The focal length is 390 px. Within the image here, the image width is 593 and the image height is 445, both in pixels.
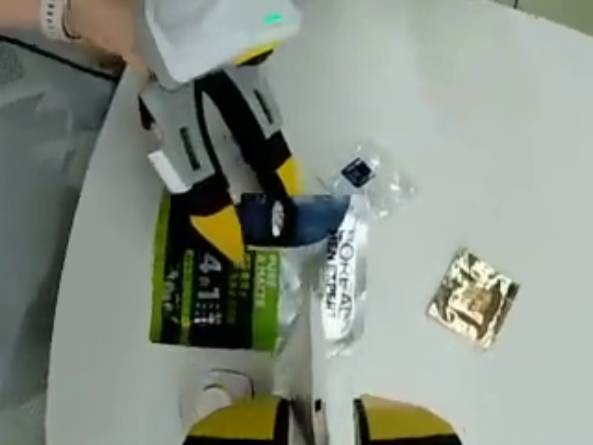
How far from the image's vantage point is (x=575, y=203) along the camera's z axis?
325 millimetres

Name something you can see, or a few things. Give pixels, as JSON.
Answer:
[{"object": "white tube", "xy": [310, 440]}]

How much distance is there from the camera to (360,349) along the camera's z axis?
0.272 meters

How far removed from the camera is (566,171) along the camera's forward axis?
0.338 meters

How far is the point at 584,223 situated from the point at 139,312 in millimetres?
415

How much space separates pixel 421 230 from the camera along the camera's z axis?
30.8 cm

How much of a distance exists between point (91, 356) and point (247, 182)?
0.620 ft

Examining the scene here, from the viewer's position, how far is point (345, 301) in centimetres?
28.5

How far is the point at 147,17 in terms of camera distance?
170 millimetres

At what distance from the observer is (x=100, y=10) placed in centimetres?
19.7

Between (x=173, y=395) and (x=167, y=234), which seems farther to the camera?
(x=167, y=234)

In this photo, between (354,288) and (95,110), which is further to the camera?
(95,110)

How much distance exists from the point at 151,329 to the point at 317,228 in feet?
0.484

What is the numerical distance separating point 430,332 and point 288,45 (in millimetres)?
308

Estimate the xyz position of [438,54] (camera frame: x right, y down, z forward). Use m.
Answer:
(0.154, -0.186, 0.385)

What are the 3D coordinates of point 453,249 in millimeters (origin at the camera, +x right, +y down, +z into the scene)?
(128, 22, 303)

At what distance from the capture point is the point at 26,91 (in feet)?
0.852

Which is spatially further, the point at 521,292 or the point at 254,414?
the point at 521,292
